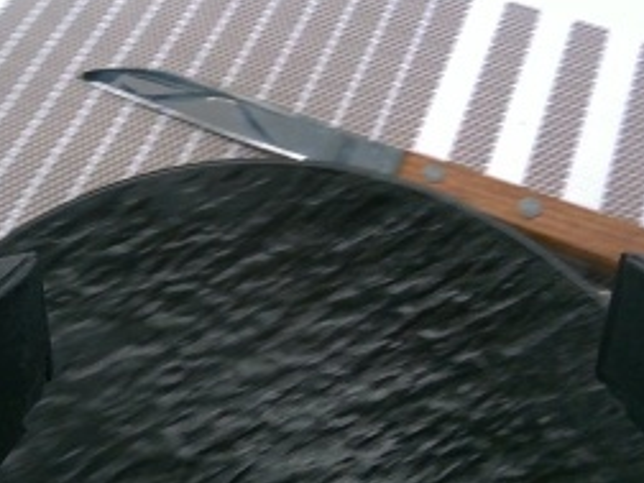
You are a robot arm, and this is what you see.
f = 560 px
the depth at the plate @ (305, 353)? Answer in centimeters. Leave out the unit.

13.6

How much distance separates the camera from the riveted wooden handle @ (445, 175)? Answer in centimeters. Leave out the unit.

15.8

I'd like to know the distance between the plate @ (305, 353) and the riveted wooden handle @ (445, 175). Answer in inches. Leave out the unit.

2.5

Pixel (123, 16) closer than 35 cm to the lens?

Yes.

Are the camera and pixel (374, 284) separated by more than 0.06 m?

Yes.

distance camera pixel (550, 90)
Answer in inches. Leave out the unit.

7.2

